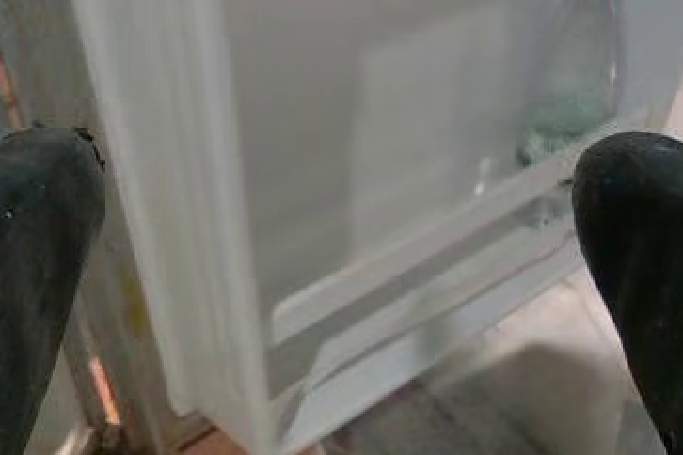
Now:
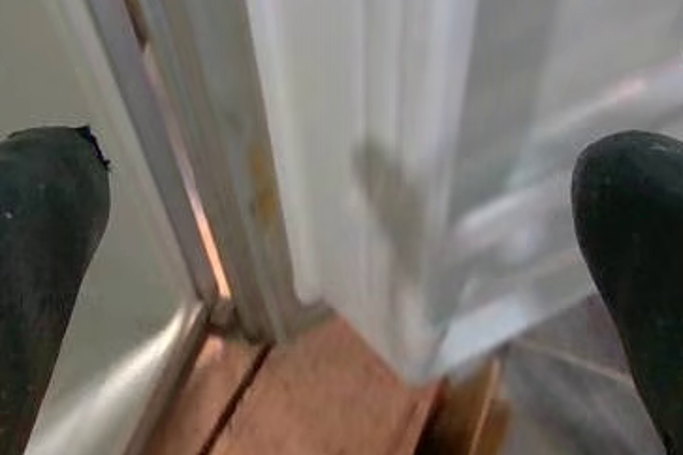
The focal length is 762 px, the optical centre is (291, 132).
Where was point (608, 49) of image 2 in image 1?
[393, 182]
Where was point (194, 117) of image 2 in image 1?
hidden
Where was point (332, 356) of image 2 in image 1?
out of view
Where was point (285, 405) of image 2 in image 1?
out of view
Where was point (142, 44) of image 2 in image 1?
hidden
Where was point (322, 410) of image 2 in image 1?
out of view
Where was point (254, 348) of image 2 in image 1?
out of view
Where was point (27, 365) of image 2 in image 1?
on the gripper
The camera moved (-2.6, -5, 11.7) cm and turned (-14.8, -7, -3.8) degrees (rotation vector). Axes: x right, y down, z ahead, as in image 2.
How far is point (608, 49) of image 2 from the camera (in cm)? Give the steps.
In image 1: (393, 182)
Lens distortion: small
Corrected for the turn = (393, 182) rotated by (14.8, 7, 3.8) degrees = (496, -8)
Disparity in x = 496 - 608 = -112 px
Pixels from centre = 496 - 291 = 205 px
Depth = (focal length * move right - pixels from centre * move ahead) / disparity = (762 * (-2.6) - 205 * 11.7) / (-112) = (-1981.2 - 2398.5) / (-112) = -4379.7 / (-112) = 39.1 cm
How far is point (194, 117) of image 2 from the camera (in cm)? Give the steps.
In image 1: hidden, so can't triangulate
Depth ≈ 30.6 cm
